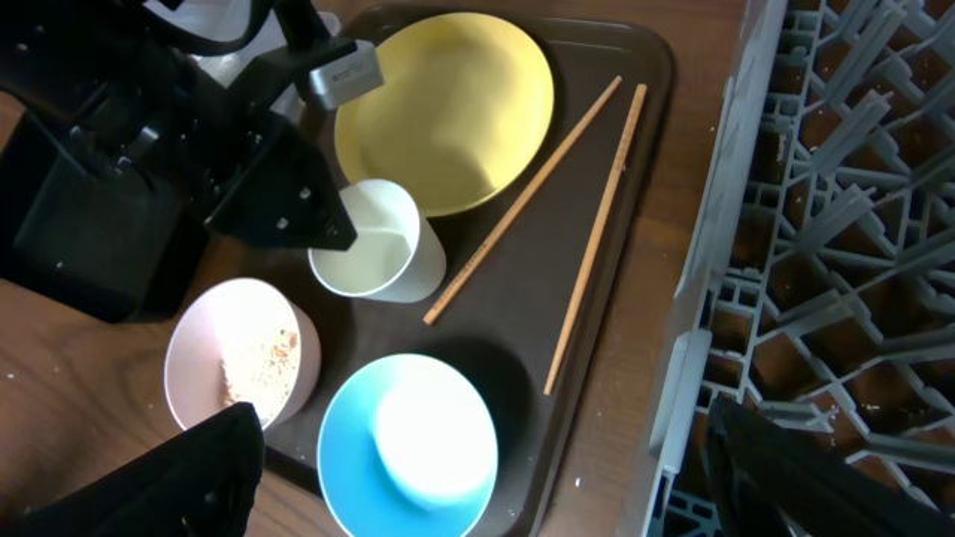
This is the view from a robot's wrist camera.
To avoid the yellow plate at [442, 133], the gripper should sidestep right.
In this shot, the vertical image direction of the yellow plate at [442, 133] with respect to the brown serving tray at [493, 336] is up.
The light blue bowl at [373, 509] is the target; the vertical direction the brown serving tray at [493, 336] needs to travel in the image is down.
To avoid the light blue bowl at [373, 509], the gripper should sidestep right.
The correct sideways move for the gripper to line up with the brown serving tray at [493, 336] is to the right.
